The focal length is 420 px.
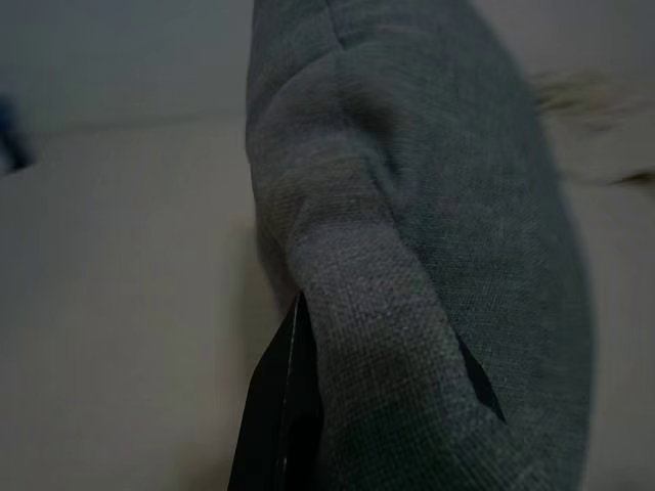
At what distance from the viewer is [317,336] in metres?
0.073

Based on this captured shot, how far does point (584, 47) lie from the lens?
0.854 meters

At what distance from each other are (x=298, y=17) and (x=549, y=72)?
2.988 feet

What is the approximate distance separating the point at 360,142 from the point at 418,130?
0.019 metres

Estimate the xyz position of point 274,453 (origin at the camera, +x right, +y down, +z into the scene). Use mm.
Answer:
(-8, 32, 62)

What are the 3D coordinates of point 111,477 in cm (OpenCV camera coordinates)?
(-17.7, 18.9, 33.4)

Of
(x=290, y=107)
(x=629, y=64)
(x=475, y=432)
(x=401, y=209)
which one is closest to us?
(x=475, y=432)

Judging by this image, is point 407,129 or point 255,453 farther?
point 407,129

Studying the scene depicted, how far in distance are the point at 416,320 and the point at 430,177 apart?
0.051 m

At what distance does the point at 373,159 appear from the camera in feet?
0.324

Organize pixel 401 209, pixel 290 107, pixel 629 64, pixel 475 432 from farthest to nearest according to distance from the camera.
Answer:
pixel 629 64 > pixel 290 107 > pixel 401 209 > pixel 475 432

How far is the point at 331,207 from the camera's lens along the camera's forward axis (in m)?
0.090

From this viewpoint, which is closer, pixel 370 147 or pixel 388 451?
pixel 388 451

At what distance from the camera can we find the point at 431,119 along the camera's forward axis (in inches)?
4.56

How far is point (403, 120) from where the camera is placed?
11.1 cm

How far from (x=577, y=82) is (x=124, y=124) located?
96.5cm

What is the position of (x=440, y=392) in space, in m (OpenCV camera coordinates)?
(0.016, 0.022, 0.061)

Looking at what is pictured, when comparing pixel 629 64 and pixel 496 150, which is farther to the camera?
pixel 629 64

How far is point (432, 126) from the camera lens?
0.115 metres

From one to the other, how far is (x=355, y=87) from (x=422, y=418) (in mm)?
87

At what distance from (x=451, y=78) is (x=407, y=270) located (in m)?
0.085

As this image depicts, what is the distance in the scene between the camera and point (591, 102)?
0.854 m

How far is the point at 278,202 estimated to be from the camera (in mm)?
103
